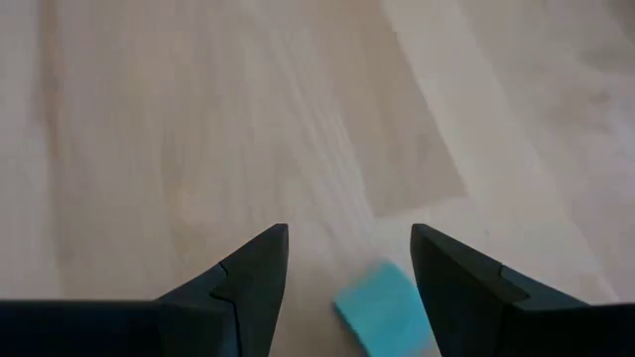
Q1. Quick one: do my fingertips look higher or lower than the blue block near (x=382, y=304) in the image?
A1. higher

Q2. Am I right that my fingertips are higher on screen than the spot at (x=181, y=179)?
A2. no

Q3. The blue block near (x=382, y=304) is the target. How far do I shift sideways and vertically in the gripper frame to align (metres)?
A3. right by 0.015 m / down by 0.035 m

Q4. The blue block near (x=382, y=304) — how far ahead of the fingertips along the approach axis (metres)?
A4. 0.005 m

